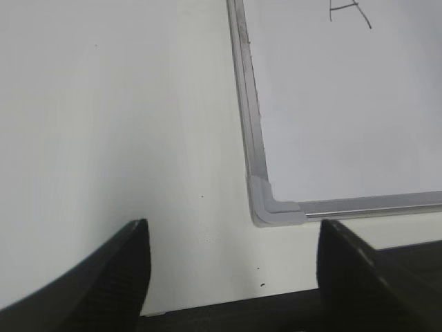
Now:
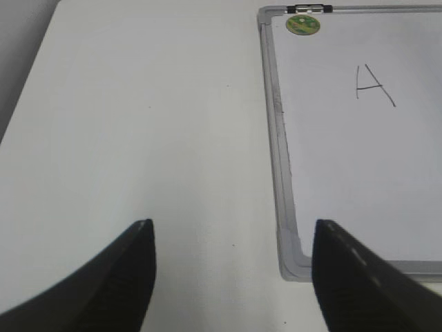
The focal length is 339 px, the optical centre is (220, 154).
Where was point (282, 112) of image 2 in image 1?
[248, 42]
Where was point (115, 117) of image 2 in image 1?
[57, 61]
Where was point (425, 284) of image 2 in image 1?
[396, 219]
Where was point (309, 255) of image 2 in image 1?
[280, 200]
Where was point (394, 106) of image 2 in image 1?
[370, 27]
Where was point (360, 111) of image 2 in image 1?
[334, 36]
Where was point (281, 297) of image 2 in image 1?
[253, 245]
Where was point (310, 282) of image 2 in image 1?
[282, 227]
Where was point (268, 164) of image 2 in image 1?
[236, 105]
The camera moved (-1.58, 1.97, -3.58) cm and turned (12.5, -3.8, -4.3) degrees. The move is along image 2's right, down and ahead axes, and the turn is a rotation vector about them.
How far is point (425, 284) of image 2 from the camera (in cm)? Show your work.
Match in image 1: (396, 219)
Lens distortion: small
With the camera's turn undone = (396, 219) rotated by (-12.5, 3.8, 4.3) degrees = (432, 321)
Disparity in y = 321 - 284 = 37 px
Pixels from centre = 321 - 154 = 167 px
Depth = (focal length · move down - pixels from centre · move ahead) / disparity = (339 · 1.97 - 167 · (-3.58)) / 37 = (667.83 - (-597.86)) / 37 = 1265.69 / 37 = 34.2 cm
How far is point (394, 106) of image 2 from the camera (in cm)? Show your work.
Match in image 1: (370, 27)
Lens distortion: small
With the camera's turn undone = (370, 27) rotated by (-12.5, 3.8, 4.3) degrees = (395, 115)
Disparity in y = 115 - 106 = 9 px, too small to triangulate
Estimated depth ≈ 47.4 cm
